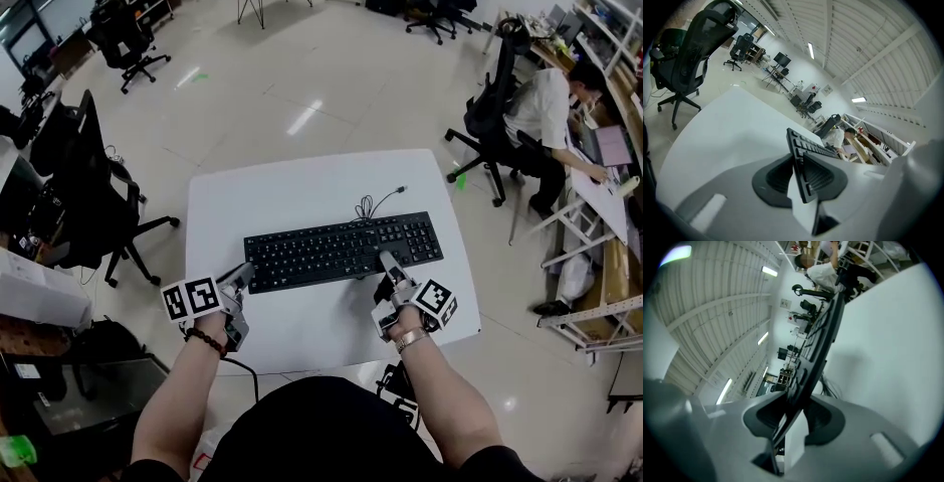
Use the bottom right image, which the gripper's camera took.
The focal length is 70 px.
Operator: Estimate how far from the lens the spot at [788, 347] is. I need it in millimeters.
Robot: 5055 millimeters.
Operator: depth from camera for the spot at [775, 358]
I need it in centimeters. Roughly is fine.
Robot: 590 centimeters.
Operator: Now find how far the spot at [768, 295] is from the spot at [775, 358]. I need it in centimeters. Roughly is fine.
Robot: 442 centimeters.
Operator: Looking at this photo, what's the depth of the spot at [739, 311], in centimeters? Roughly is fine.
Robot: 171 centimeters.
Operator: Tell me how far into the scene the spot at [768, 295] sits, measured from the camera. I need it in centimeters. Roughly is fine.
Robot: 283 centimeters.
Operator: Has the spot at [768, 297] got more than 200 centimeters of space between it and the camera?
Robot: Yes.
